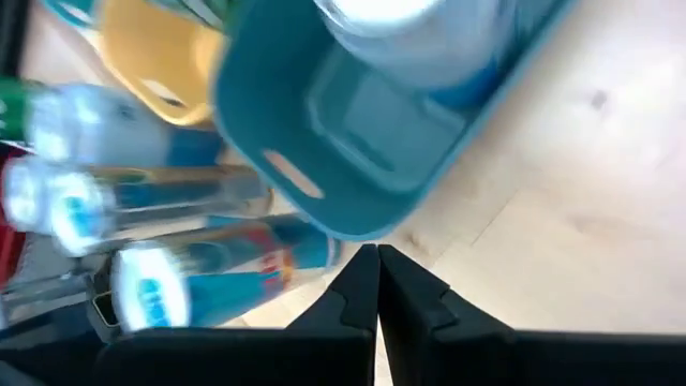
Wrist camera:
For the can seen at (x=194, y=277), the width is 4.6 centimetres.
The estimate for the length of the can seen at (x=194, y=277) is 13.6 centimetres.
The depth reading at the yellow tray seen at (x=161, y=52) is 26.6 centimetres.
